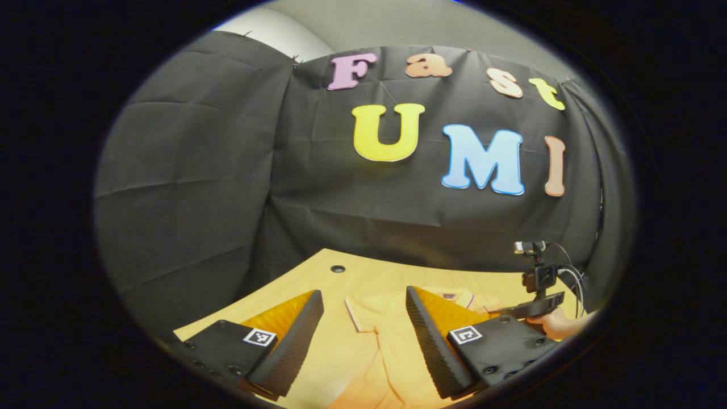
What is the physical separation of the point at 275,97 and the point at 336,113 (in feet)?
1.81

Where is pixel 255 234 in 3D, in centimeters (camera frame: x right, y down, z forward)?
(-65.5, 17.4, 95.0)

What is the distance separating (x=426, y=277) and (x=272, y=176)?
3.443ft

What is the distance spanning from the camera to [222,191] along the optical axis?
745 mm

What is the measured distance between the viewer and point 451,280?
1.949 feet

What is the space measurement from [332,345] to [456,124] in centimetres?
100.2

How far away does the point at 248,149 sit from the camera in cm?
85.6

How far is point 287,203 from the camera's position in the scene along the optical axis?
984mm

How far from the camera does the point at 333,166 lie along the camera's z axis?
881mm

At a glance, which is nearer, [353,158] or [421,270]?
[421,270]

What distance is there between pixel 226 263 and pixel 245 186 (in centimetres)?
51.1

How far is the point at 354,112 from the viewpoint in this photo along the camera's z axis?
82.3cm

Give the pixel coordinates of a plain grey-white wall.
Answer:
[397, 23]

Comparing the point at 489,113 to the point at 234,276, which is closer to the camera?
the point at 489,113

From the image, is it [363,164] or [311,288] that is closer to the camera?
[311,288]

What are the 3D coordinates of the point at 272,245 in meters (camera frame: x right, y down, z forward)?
(-0.593, 0.266, 1.053)

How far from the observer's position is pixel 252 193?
918 mm

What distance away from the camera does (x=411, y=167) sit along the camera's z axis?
2.498ft
